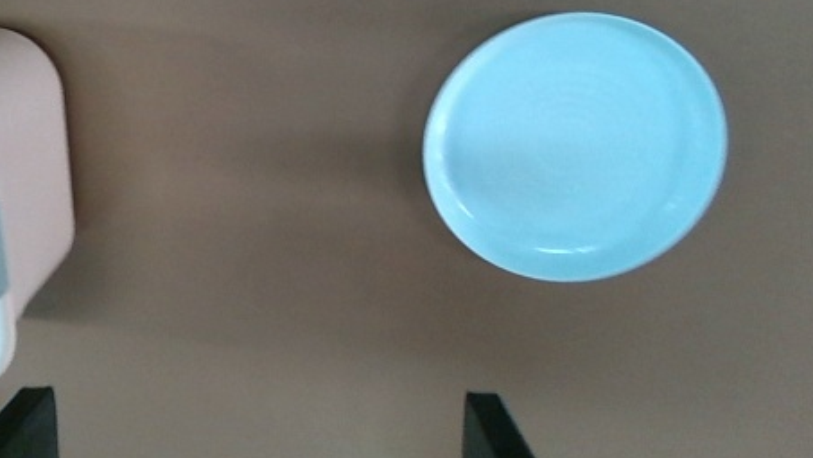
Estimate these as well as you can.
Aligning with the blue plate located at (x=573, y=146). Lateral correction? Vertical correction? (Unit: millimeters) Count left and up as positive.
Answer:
-185, 31
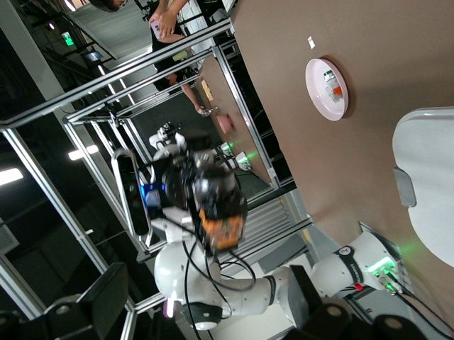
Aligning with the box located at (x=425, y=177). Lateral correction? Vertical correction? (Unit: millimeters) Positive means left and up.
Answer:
-276, 28
